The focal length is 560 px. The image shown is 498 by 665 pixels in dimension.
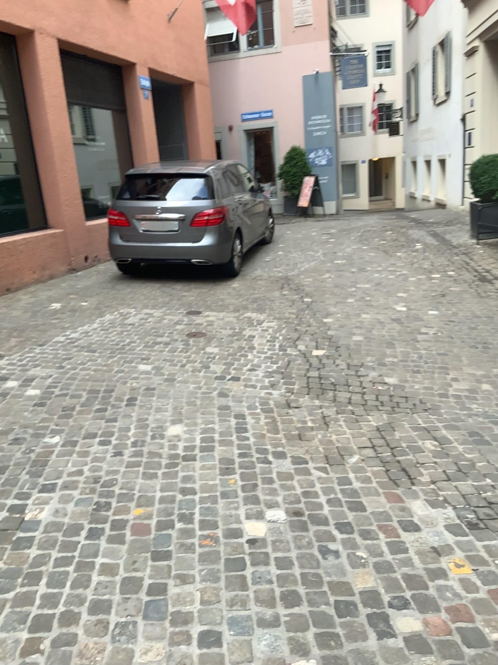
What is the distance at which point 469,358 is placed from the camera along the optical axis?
4.63 m

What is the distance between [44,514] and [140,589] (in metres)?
0.71

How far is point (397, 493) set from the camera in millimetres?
2805

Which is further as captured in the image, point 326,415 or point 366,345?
point 366,345

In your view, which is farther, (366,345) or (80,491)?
(366,345)

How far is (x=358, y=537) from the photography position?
2.46 meters

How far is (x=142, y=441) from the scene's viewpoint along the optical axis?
3.27 metres

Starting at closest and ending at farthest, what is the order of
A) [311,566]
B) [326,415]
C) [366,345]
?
1. [311,566]
2. [326,415]
3. [366,345]

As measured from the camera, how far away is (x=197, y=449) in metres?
3.19

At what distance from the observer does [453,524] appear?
2576 mm

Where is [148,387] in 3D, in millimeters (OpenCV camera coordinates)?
(-729, 450, 4055)

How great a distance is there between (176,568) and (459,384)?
8.98ft

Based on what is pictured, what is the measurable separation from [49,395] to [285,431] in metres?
1.69

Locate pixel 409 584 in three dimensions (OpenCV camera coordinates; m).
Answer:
(0.64, 1.02, 2.20)

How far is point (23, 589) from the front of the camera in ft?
7.02

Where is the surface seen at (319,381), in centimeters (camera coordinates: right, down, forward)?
(53, 42, 418)

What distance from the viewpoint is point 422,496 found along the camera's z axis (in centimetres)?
279

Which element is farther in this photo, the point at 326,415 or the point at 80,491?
the point at 326,415

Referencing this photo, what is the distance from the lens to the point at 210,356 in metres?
4.68

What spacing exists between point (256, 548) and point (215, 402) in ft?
4.98

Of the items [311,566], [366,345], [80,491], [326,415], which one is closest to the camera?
[311,566]

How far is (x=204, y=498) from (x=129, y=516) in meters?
0.37

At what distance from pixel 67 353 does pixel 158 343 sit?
777mm
